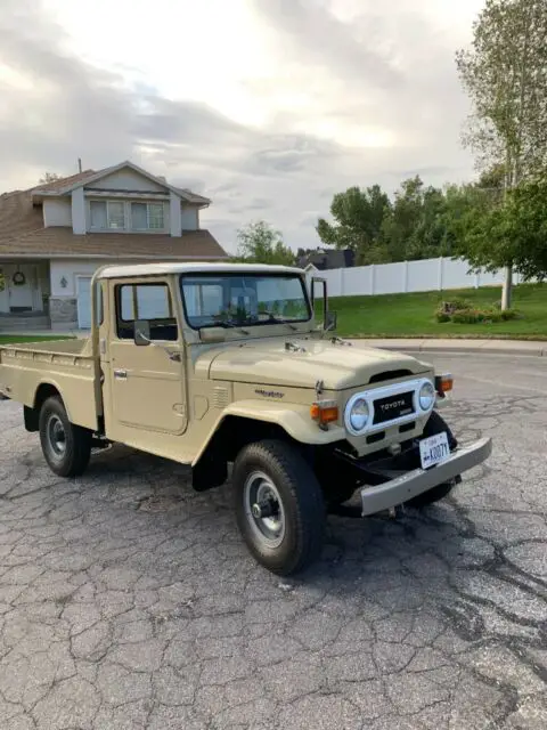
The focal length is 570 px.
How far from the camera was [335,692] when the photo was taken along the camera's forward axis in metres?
2.49

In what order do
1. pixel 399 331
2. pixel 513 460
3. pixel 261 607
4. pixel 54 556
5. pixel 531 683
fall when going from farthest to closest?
pixel 399 331 → pixel 513 460 → pixel 54 556 → pixel 261 607 → pixel 531 683

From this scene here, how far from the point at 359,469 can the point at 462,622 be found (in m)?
0.98

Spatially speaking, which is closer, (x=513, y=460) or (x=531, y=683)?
(x=531, y=683)

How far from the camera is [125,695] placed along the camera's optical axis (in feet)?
8.34

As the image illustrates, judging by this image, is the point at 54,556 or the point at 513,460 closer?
the point at 54,556

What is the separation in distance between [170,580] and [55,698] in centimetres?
103

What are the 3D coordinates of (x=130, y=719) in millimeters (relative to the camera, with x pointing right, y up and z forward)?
(-603, -1492, 2398)

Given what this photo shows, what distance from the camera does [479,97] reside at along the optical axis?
22.6 meters

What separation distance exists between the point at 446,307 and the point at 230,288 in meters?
16.8

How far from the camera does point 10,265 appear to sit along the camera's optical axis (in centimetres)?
2503

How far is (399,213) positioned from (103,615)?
158 feet

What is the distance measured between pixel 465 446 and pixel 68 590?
2.76 meters

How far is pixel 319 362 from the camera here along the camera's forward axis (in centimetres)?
362

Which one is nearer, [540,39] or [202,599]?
[202,599]

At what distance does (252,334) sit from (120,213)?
22144 millimetres

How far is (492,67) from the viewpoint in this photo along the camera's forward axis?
22000mm

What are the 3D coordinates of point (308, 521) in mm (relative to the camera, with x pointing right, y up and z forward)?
(197, -888, 3225)

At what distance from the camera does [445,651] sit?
273 cm

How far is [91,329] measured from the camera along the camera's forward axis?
4.81 metres

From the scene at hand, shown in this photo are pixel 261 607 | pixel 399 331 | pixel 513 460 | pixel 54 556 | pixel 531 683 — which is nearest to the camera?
pixel 531 683

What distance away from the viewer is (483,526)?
4.05 meters

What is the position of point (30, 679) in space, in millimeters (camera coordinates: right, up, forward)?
(-1142, -1474, 2670)
